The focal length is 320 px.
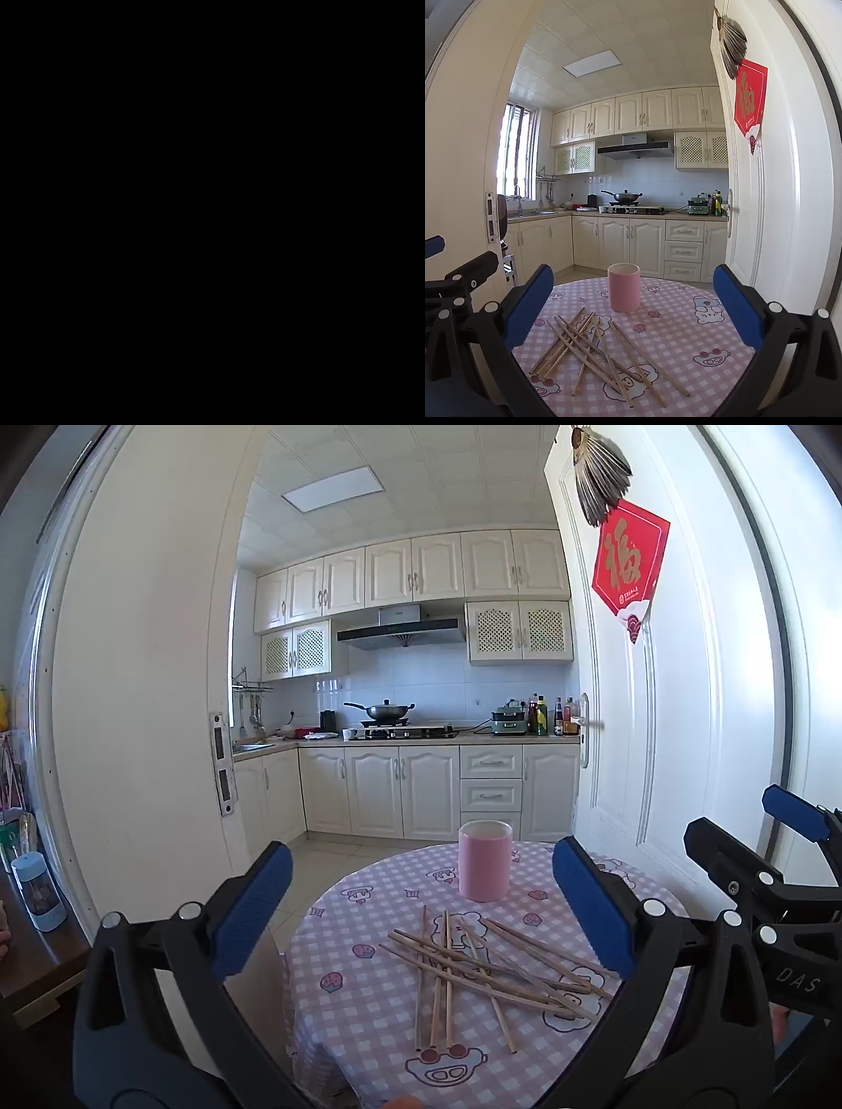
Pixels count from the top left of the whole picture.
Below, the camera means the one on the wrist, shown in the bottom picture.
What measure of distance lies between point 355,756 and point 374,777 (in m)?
0.203

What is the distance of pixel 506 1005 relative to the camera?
243 millimetres

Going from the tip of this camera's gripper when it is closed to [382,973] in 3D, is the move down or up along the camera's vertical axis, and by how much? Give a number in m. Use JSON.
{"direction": "down", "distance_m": 0.221}

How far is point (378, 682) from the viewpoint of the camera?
105.14 inches

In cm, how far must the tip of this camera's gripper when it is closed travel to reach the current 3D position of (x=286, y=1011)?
30.6

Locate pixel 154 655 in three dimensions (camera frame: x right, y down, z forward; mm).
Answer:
(-293, -103, 251)

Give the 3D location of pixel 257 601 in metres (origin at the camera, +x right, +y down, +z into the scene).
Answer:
(-1.505, -1.329, 2.429)

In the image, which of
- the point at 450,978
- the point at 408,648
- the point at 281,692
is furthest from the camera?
the point at 281,692

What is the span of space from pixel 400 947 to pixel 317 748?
82.15 inches

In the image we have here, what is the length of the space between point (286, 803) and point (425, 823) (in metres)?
0.995

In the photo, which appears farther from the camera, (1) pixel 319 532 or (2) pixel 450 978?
(1) pixel 319 532

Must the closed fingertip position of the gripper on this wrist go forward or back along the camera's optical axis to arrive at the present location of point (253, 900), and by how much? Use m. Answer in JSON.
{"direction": "back", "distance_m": 0.052}

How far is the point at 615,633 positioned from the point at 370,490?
166.5cm

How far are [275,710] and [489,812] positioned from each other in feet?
6.924

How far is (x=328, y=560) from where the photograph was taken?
2.231 metres

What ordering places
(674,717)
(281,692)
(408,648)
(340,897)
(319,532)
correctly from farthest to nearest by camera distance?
(281,692) → (408,648) → (319,532) → (674,717) → (340,897)

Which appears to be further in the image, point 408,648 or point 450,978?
point 408,648

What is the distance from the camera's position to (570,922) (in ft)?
1.213

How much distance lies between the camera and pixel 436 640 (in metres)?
2.385

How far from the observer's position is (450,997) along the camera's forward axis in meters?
0.259

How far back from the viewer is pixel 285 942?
3.929 ft

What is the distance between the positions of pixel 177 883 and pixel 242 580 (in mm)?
2861

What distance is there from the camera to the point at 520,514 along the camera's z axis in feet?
5.759

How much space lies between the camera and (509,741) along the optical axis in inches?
78.45

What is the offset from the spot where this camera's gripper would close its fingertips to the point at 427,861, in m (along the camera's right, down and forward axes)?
(0.007, 0.179, 0.467)

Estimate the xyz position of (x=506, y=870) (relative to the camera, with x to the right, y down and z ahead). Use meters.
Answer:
(0.125, 0.184, 0.457)

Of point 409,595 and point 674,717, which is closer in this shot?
point 674,717
